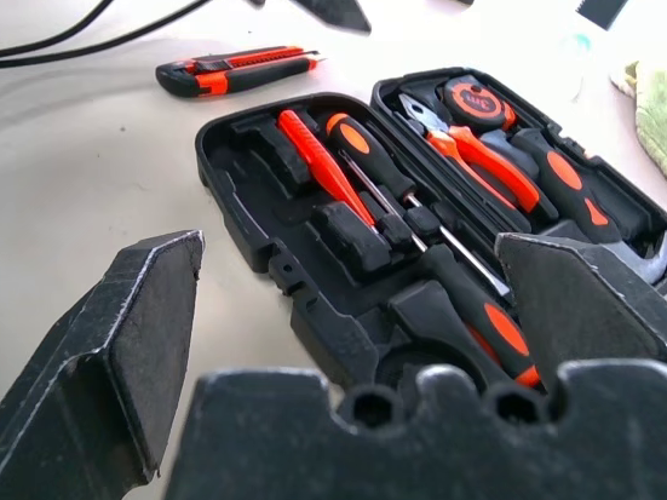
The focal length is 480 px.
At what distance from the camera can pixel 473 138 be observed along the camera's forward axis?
0.353 m

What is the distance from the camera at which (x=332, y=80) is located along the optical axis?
0.396 meters

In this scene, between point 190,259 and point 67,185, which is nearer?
point 190,259

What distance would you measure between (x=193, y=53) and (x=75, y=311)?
1.226 ft

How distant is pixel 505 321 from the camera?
0.258m

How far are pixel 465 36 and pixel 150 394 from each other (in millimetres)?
531

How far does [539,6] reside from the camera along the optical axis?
0.609 metres

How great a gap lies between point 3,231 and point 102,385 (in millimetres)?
240

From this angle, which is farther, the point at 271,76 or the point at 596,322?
the point at 271,76

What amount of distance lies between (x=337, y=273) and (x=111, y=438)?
0.209 metres

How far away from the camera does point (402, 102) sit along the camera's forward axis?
0.372 metres

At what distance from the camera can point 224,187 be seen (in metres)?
0.273

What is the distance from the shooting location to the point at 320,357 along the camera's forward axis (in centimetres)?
23.5

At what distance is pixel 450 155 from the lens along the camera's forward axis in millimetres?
336

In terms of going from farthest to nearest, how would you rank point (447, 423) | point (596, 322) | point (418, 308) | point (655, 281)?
point (655, 281) → point (418, 308) → point (596, 322) → point (447, 423)

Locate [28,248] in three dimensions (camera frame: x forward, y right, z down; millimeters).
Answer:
(245, -161, -1)

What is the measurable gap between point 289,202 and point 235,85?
129 mm

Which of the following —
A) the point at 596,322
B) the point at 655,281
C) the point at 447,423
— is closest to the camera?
the point at 447,423

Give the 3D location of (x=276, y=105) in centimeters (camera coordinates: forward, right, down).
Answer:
(32.4, -3.9, -10.0)

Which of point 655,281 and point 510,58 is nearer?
point 655,281

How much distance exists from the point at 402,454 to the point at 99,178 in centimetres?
28.8

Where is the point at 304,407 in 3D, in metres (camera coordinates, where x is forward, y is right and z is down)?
(0.052, -0.003, 0.017)

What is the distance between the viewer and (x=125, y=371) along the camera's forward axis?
0.062m
